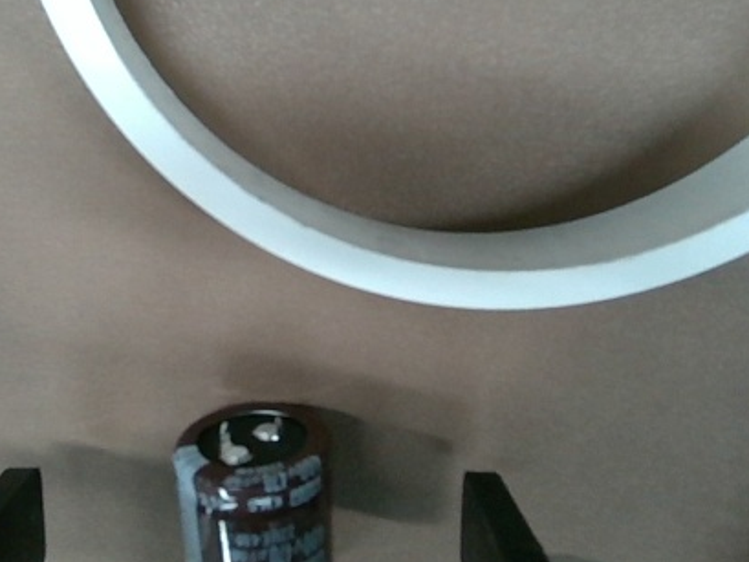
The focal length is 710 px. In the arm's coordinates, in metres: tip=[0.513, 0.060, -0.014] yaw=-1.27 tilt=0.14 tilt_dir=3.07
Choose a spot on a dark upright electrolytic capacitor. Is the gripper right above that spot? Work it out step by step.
Dark upright electrolytic capacitor: at (255, 528)
Where the gripper would land: (252, 510)
Gap right in the picture ~ 0.004 m
Gap up in the picture ~ 0.017 m (as if seen from straight overhead; perspective puts the point's pixel below the landing spot)
Picture right, in the arm's axes = (cos(yaw), sin(yaw)) = (cos(-1.27), sin(-1.27)) = (0.296, -0.955)
Picture up, in the arm's axes = (-sin(yaw), cos(yaw)) = (0.955, 0.296)
Move = gap right * picture right + gap up * picture up = 0.004 * (0.296, -0.955) + 0.017 * (0.955, 0.296) = (0.017, 0.001) m
Target = tip + move = (0.513, 0.060) + (0.017, 0.001) = (0.530, 0.061) m
Length of the move = sqrt(0.017**2 + 0.001**2) = 0.017 m
Lined up (within 0.02 m)? 0.017 < 0.02, so yes
